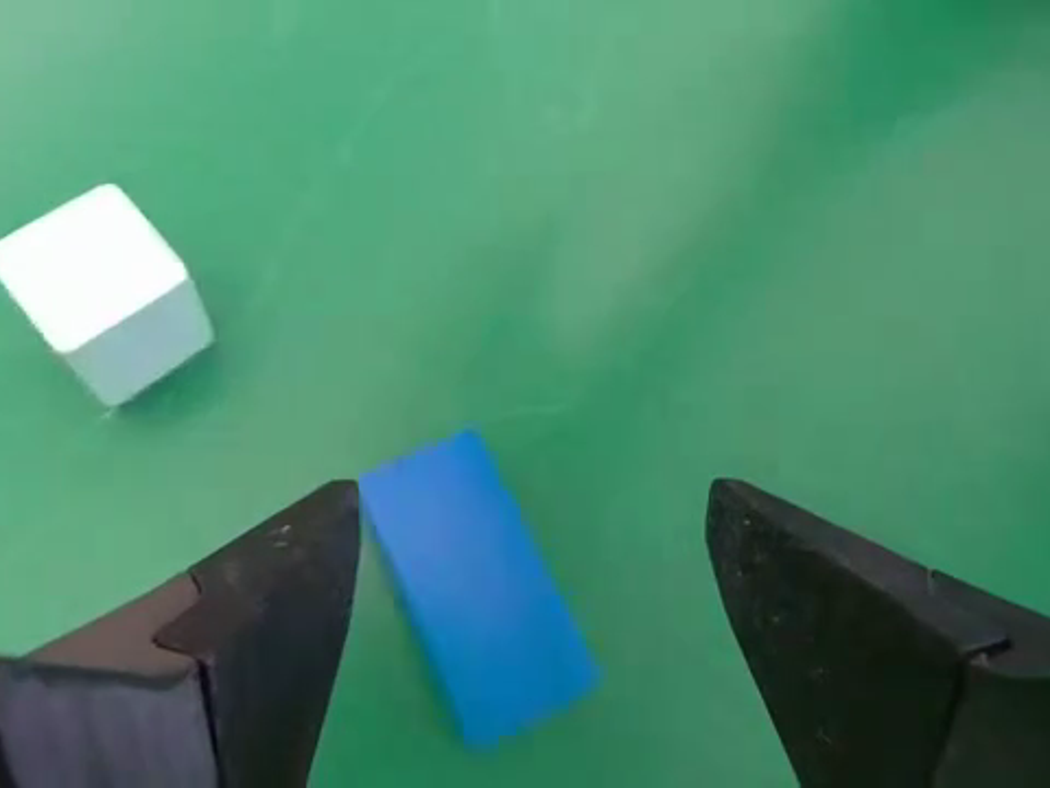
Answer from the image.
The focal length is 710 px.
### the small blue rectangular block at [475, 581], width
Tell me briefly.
My estimate is 1.2 inches.

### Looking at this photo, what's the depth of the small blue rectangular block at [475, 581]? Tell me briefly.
About 5.8 inches.

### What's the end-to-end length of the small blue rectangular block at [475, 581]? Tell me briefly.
That's around 2.4 inches.

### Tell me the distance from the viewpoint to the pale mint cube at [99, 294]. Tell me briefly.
It's about 5.4 inches away.

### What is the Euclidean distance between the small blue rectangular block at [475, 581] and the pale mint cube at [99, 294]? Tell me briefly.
Just about 3.7 inches.

